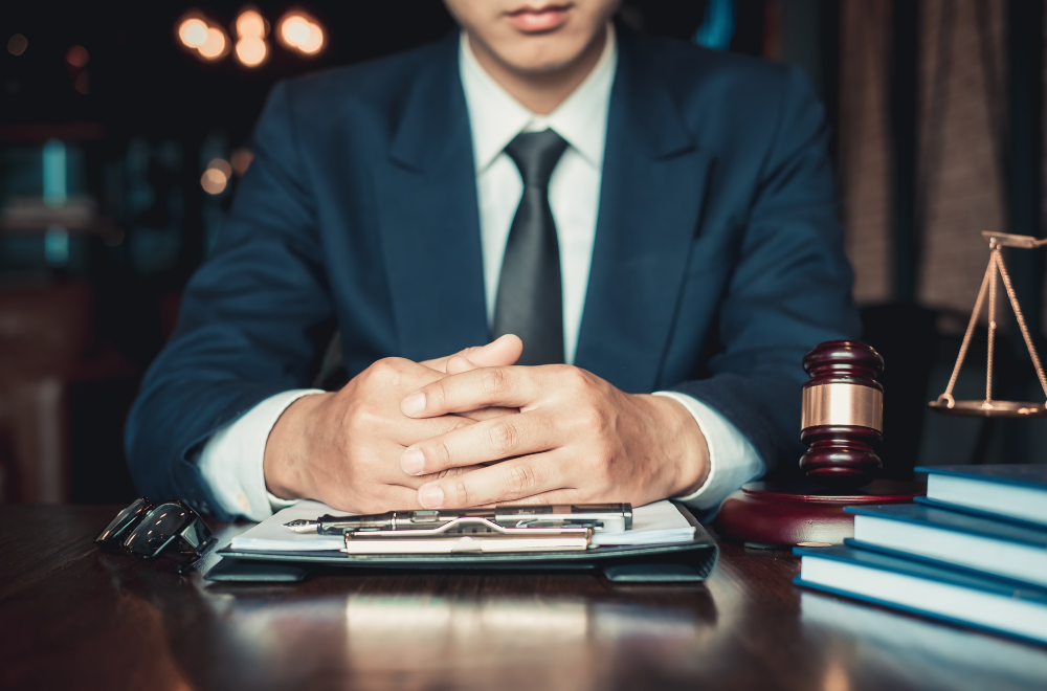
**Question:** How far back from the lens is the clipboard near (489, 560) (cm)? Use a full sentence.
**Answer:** Relative to the camera, the clipboard near (489, 560) sits at a depth of 46.5 cm.

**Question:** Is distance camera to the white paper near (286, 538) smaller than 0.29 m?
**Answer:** No

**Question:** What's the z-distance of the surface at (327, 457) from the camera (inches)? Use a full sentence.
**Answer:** In this image, the depth of the surface at (327, 457) is roughly 23.2 in.

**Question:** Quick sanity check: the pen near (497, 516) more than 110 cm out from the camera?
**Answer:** No

